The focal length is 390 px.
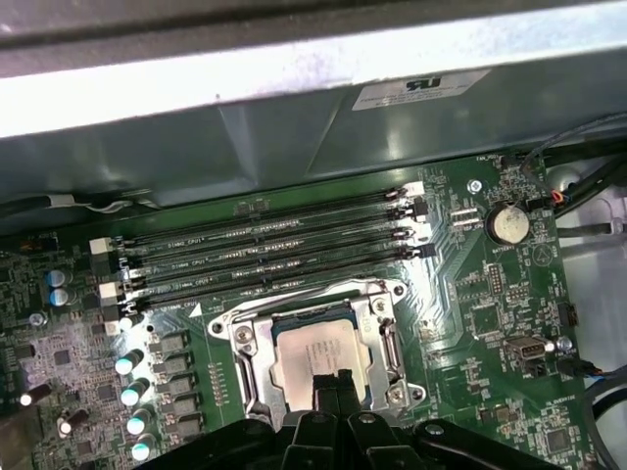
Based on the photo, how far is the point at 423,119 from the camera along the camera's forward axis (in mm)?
121

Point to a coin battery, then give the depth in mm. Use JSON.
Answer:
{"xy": [508, 223], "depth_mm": 205}

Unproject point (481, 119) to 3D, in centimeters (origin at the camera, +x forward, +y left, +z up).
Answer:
(13.3, -5.9, 4.1)

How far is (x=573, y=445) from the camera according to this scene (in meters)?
0.214

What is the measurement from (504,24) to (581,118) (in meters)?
0.113

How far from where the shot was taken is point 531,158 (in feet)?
0.638

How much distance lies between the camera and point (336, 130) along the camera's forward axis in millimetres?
115

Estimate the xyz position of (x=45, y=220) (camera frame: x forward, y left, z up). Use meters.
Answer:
(0.169, 0.117, 0.008)

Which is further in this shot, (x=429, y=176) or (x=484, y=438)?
(x=429, y=176)

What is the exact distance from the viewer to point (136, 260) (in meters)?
0.185

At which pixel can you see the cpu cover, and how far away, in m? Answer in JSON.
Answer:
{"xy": [387, 338], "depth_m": 0.197}

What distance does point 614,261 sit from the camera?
0.764ft

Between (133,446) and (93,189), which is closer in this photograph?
(93,189)

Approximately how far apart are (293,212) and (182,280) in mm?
64

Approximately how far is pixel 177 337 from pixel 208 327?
0.015 meters

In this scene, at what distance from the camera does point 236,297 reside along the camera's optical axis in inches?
7.64

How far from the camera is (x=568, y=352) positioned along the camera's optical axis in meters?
0.214

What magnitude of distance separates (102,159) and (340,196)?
0.116 metres

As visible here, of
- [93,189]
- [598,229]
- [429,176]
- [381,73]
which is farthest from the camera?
[598,229]
